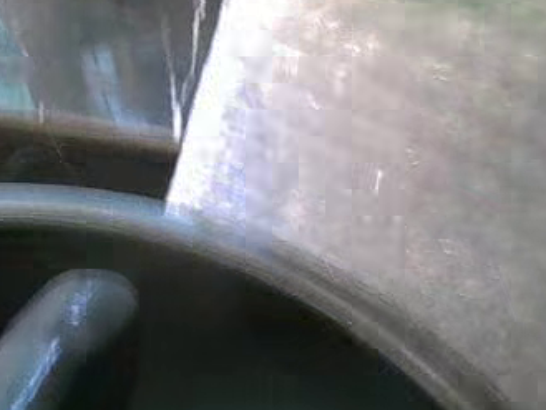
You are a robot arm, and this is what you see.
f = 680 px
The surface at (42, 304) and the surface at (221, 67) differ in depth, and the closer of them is the surface at (42, 304).
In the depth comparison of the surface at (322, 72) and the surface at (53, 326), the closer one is the surface at (53, 326).
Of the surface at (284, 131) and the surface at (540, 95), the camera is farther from the surface at (284, 131).
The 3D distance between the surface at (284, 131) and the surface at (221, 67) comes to 2.2 cm.
